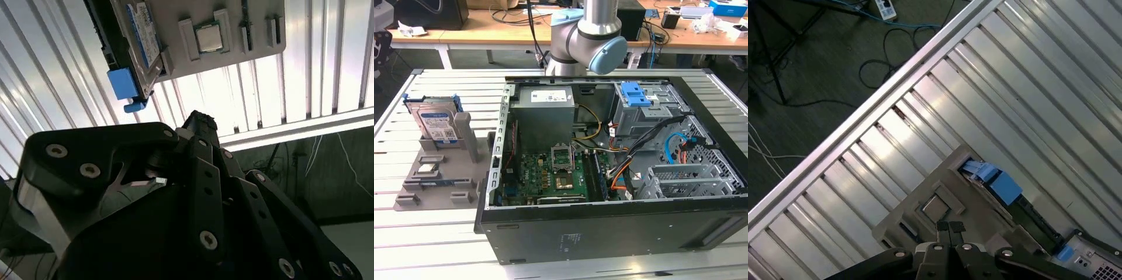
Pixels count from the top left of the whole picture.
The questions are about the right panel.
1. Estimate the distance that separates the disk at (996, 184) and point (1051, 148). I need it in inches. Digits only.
8.6
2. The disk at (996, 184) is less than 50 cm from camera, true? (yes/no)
yes
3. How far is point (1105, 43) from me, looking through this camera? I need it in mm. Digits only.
397
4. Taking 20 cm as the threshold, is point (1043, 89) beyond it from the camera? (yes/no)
yes
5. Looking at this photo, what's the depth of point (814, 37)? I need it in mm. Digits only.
1220
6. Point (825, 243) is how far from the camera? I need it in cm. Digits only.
36.7
